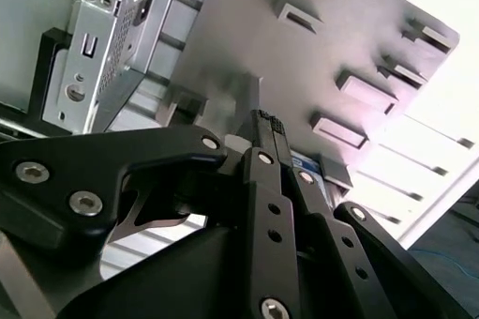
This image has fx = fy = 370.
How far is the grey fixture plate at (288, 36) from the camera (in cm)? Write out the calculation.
Real size: about 21.2 cm
Edges: (198, 15), (404, 108)
Size in pixels = sqrt((404 - 198)^2 + (108 - 15)^2) = 226 px
Depth = focal length * real size / size in pixels = 370 * 21.2 / 226 = 34.7 cm
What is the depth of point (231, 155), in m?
0.127
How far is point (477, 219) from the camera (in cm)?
135.2
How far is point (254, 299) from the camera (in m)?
0.066
